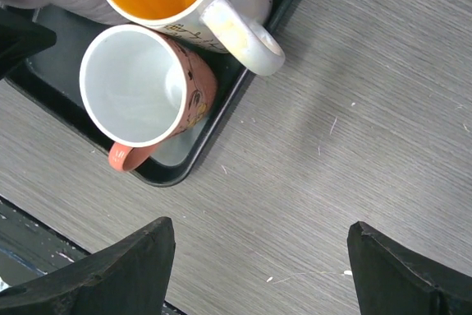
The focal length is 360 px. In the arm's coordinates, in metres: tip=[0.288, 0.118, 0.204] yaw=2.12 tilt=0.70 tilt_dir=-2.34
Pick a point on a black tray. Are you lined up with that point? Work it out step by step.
Black tray: pixel (43, 78)
Going straight down, the gripper lands at: (305, 162)
Offset right in the image ≈ -0.279 m
Offset up in the image ≈ 0.083 m
Image right, in the arm's axes = (cos(yaw), sin(yaw)) = (cos(2.12), sin(2.12)) = (-0.522, 0.853)
Image up, in the arm's axes = (-sin(yaw), cos(yaw)) = (-0.853, -0.522)
Move = offset right × image right + offset up × image up = -0.279 × (-0.522, 0.853) + 0.083 × (-0.853, -0.522) = (0.075, -0.281) m
Target = tip + move = (0.288, 0.118) + (0.075, -0.281) = (0.363, -0.163) m
Distance to move = √(0.075² + (-0.281)²) = 0.291 m
Lined up (within 0.02 m)? 0.291 ≥ 0.02, so no
